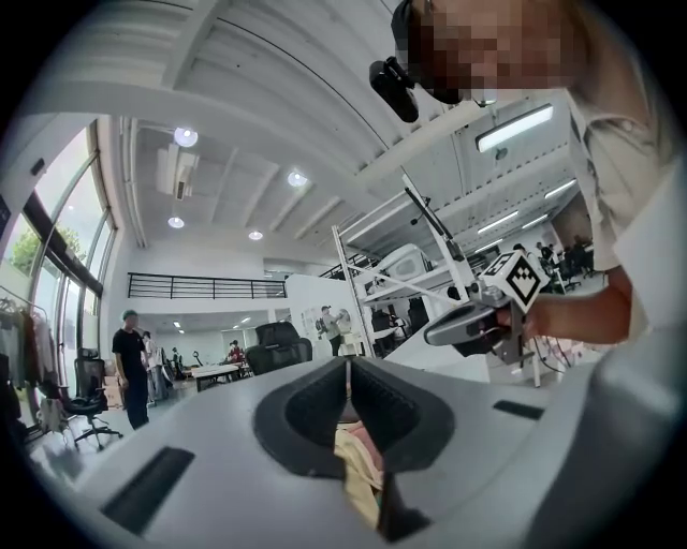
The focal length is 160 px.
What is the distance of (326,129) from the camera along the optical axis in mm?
1198

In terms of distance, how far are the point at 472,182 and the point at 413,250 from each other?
9.158ft

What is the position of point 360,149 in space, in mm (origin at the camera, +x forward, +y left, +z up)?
(1500, -161, 1368)

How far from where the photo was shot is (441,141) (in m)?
1.442

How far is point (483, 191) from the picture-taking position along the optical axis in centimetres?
233.0

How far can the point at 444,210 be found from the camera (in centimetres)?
286.1

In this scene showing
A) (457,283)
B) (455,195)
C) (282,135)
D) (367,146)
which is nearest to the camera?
(457,283)

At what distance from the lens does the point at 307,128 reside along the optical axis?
3.475 feet

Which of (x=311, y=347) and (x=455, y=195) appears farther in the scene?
(x=455, y=195)

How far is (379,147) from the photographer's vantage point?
1.507 metres

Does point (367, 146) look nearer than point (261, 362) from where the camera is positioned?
No

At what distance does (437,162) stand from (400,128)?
2.832 feet

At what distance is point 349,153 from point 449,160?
145.8 centimetres

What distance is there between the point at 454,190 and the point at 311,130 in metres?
2.684

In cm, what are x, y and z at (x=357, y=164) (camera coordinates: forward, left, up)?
(175.5, -15.5, 135.4)

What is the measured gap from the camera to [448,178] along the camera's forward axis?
2121 millimetres

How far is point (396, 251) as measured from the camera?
997 mm
